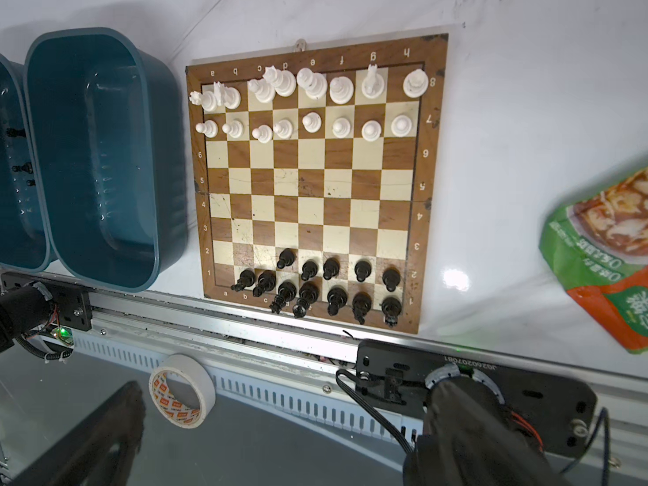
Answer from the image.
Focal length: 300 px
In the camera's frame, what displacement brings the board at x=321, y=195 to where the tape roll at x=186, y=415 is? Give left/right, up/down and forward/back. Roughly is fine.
Left: 176 millimetres, then down: 280 millimetres, then forward: 141 millimetres.

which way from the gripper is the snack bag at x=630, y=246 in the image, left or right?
Right.

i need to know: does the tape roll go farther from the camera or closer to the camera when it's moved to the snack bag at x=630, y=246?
Closer.

